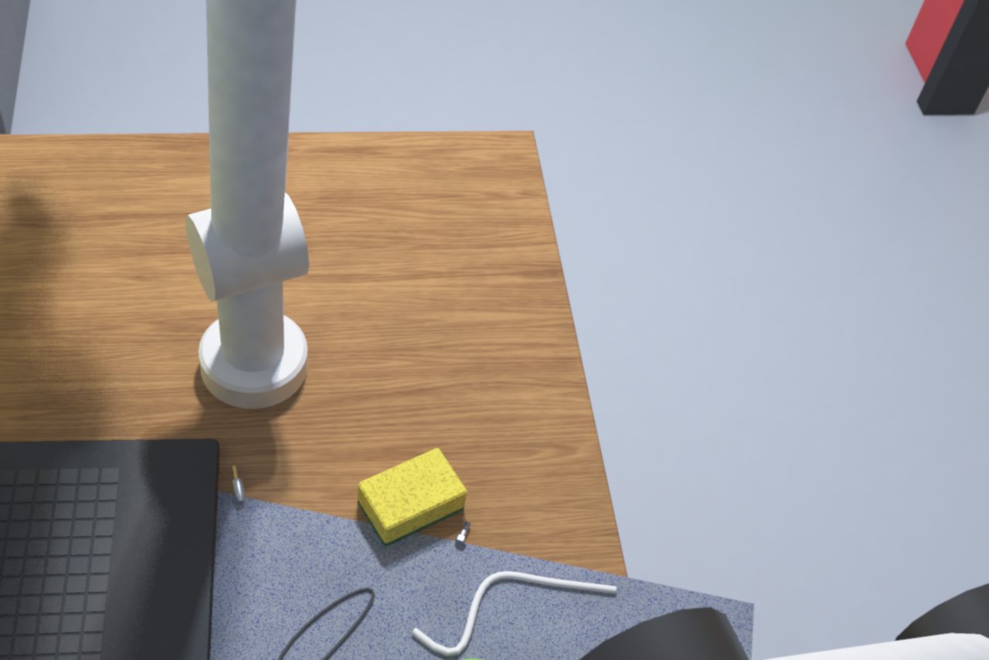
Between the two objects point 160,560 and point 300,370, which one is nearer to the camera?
point 160,560

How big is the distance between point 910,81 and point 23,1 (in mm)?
1815

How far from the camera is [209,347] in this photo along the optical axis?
4.285 ft

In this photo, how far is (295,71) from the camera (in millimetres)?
2546

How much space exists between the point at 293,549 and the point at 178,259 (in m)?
0.39

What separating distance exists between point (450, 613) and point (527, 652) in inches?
3.13

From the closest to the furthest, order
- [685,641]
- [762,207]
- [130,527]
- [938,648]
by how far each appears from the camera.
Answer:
[685,641] → [938,648] → [130,527] → [762,207]

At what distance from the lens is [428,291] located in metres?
1.43

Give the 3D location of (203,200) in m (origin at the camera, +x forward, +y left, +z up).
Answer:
(1.479, 0.333, 0.148)

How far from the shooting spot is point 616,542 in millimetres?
1255

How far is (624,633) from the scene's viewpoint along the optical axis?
64.7cm

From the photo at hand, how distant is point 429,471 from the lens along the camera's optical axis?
124.1 cm

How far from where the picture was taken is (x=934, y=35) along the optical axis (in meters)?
2.69

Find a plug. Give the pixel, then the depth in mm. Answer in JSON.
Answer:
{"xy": [238, 488], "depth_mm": 1235}

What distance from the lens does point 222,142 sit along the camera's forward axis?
1028mm

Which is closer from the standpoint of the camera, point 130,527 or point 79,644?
point 79,644

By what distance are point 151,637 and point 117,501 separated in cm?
14.5

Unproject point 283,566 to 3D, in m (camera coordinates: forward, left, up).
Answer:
(1.201, 0.196, -0.219)
